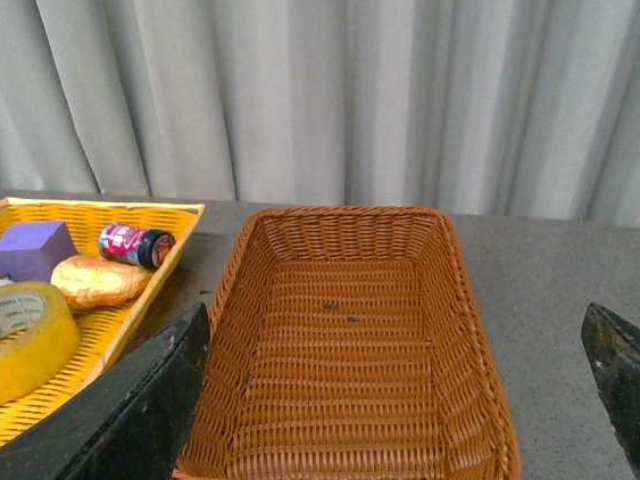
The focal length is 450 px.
In the end effector frame, the vertical misalignment between the approach axis and the tape is 22.3 cm down.
Relative to my fingers, the tape is on my left.
The along-axis distance from the fingertips to the tape works out to 21.0 cm.
